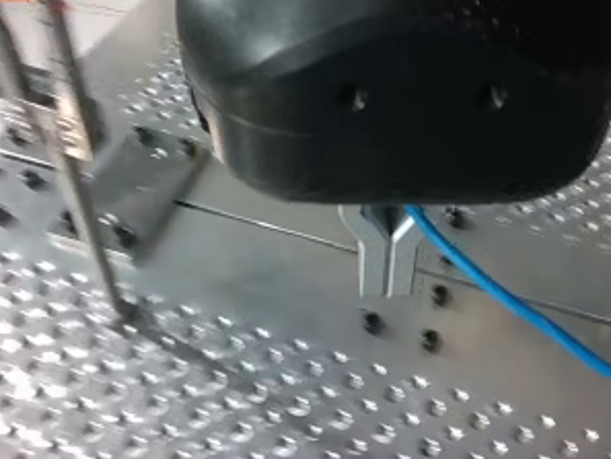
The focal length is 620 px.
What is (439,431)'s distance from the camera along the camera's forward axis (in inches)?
10.95

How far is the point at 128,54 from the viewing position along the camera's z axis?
1.549 feet

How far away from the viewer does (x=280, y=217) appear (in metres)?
0.366

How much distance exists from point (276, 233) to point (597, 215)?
0.198 meters

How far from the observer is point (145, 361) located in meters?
0.298

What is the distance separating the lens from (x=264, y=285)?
331mm

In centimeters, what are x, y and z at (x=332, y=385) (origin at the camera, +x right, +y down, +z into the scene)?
(1.3, 7.4, 29.2)

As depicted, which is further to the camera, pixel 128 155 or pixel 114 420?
pixel 128 155

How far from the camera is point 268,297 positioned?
0.326 metres

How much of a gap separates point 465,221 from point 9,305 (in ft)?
0.824

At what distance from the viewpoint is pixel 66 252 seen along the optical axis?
342 mm

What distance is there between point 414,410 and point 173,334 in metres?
0.121

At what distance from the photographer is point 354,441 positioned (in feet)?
0.901

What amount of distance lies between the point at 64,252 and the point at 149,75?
16.8 centimetres

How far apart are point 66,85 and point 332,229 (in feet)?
0.600

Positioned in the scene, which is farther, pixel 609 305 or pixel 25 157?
pixel 25 157

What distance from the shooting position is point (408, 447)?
0.273m

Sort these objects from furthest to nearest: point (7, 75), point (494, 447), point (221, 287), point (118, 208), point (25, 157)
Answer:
point (25, 157)
point (118, 208)
point (221, 287)
point (494, 447)
point (7, 75)

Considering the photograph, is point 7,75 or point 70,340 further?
point 70,340

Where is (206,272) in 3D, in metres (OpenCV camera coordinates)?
(-0.053, 0.023, 0.336)

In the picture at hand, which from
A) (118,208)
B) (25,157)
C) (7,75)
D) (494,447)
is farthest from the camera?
(25,157)

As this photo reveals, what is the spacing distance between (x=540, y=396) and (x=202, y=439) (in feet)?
0.518

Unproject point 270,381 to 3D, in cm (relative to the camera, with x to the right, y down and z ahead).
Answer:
(-1.6, 7.1, 29.3)
